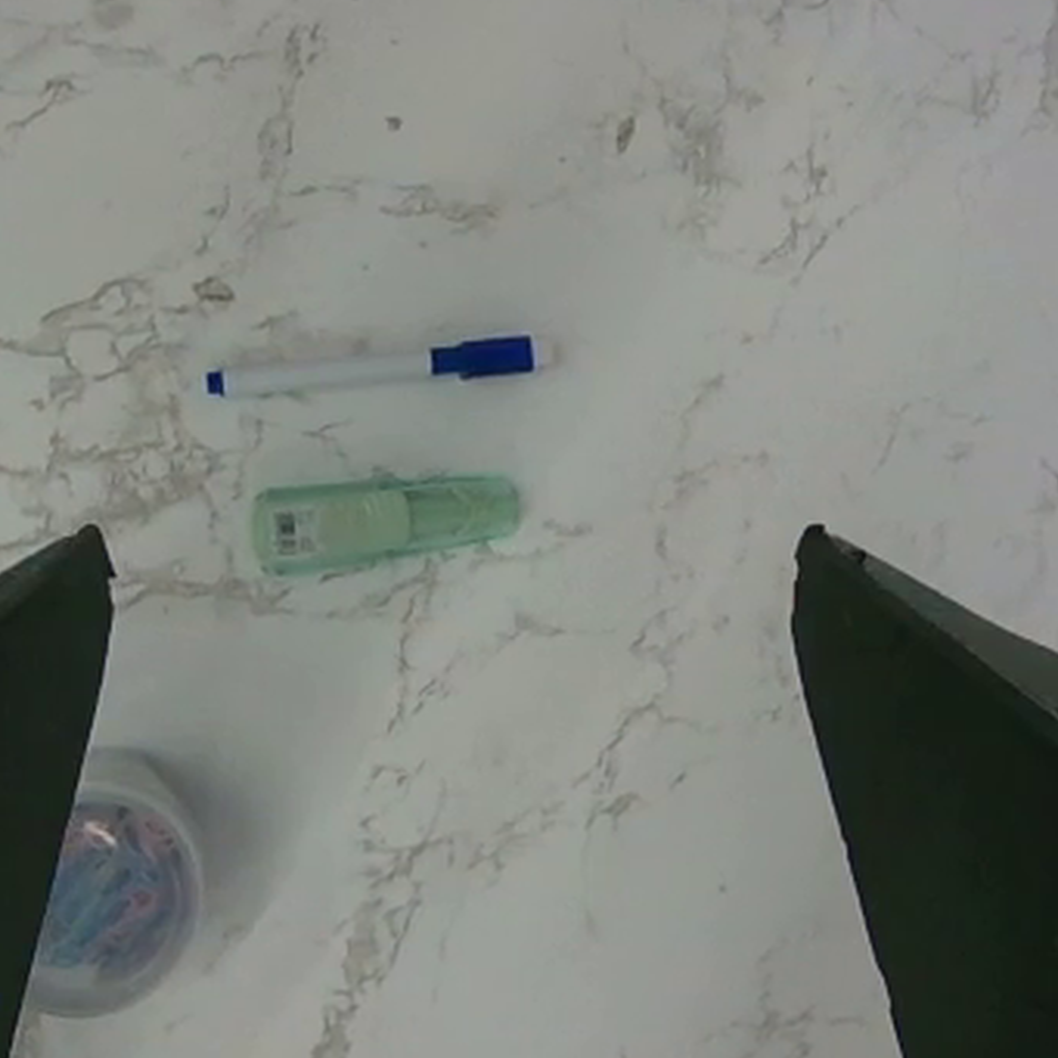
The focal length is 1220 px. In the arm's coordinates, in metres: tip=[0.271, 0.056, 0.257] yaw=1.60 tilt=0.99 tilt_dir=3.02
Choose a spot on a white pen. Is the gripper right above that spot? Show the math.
White pen: pixel (513, 352)
Going straight down, the gripper lands at: (290, 547)
Error right in the picture ~ 0.071 m
Error up in the picture ~ 0.062 m
Picture right, in the arm's axes = (cos(yaw), sin(yaw)) = (cos(1.60), sin(1.60)) = (-0.029, 1.000)
Picture up, in the arm's axes = (-sin(yaw), cos(yaw)) = (-1.000, -0.029)
Move = error right * picture right + error up * picture up = 0.071 * (-0.029, 1.000) + 0.062 * (-1.000, -0.029) = (-0.064, 0.069) m
New position = tip + move = (0.271, 0.056) + (-0.064, 0.069) = (0.207, 0.125) m
Distance to move = sqrt((-0.064)**2 + 0.069**2) = 0.094 m
Lined up (within 0.02 m)? 0.094 >= 0.02, so no
